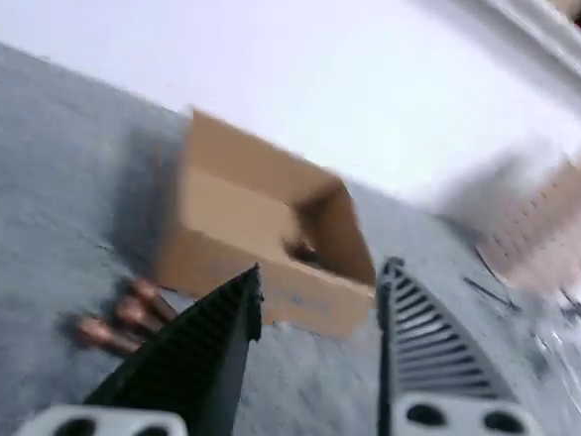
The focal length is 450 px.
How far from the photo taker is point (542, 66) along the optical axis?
51.3 centimetres

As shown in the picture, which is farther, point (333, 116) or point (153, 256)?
point (333, 116)

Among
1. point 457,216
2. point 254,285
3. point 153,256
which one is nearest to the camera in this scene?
point 254,285

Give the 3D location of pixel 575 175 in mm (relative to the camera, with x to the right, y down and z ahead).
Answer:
(327, -48, 517)

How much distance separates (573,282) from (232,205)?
0.48 metres

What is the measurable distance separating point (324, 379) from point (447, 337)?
8.29 inches

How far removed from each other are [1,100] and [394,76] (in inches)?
14.39

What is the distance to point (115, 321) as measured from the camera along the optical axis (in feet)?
0.79

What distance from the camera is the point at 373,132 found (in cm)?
52.5

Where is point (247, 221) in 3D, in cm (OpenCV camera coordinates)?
(-3.6, 0.3, 37.4)

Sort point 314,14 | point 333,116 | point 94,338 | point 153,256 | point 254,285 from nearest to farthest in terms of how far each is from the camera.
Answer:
point 254,285
point 94,338
point 153,256
point 314,14
point 333,116

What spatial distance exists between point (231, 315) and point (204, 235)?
0.475 ft

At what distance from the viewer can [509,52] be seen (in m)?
0.49

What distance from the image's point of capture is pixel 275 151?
1.283 ft

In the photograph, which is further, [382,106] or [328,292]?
[382,106]

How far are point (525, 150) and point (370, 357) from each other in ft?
1.35

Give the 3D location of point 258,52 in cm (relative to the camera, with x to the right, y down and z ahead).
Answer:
(-3.1, -16.1, 43.5)

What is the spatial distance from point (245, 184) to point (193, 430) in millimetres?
340

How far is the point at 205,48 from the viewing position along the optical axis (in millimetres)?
422

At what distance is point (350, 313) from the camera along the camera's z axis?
30.8 cm

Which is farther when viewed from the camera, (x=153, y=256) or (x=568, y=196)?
(x=568, y=196)

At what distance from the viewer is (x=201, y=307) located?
4.42 inches

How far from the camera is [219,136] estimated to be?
37.4 cm
